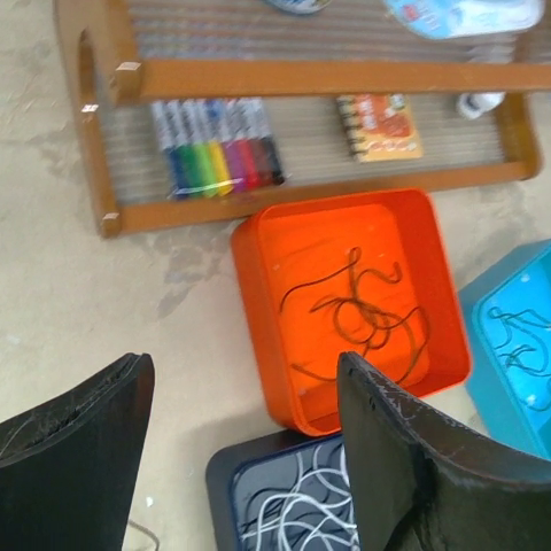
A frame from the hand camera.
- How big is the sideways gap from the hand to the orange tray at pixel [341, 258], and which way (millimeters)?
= 77 to the right
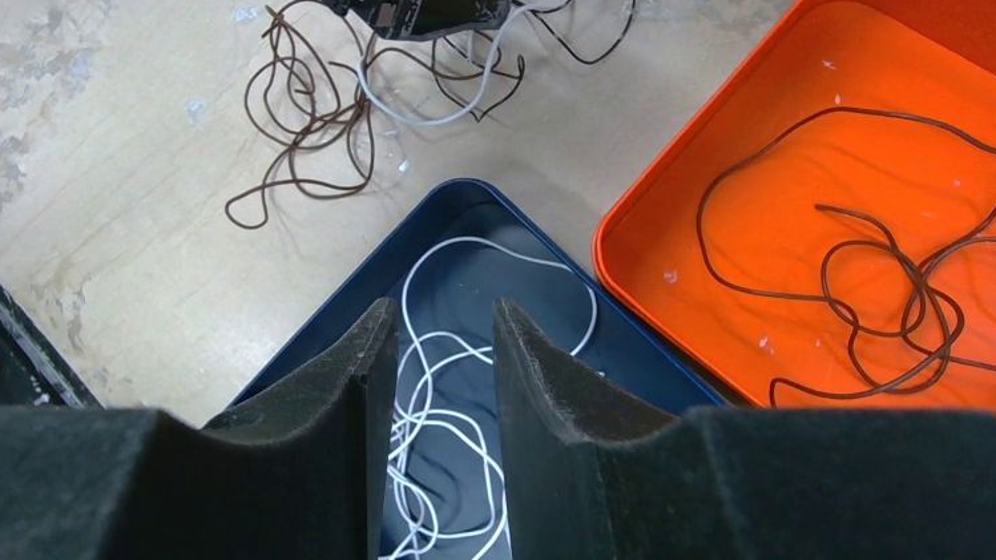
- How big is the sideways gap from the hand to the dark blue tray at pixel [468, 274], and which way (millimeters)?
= 12 to the right
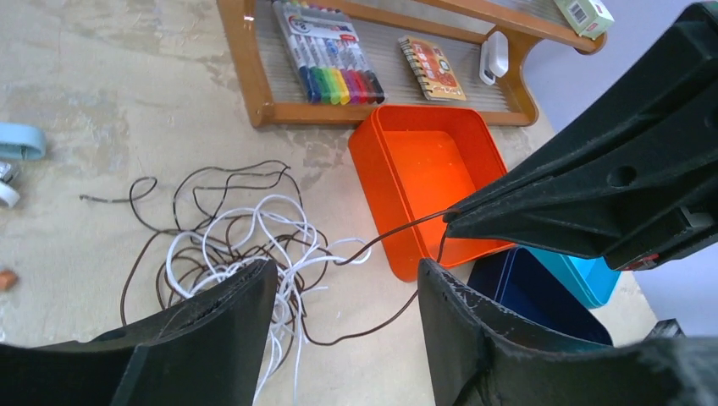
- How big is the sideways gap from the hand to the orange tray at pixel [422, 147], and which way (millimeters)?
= 86 to the right
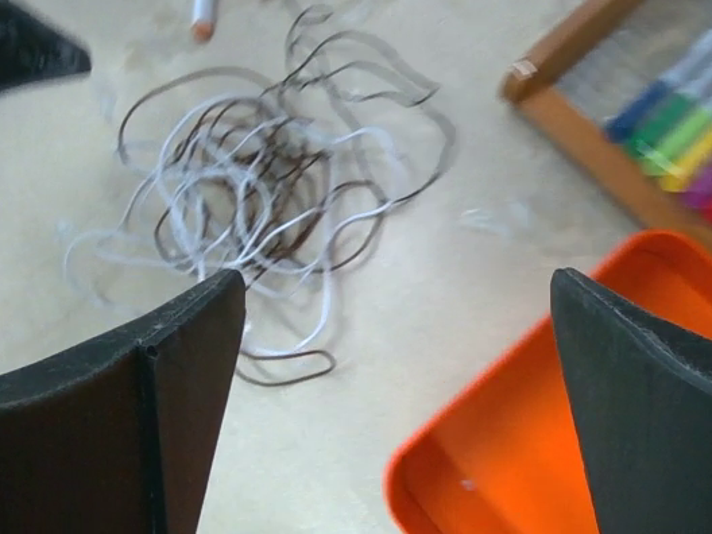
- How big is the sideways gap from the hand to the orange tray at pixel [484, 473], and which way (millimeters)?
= 45 to the right
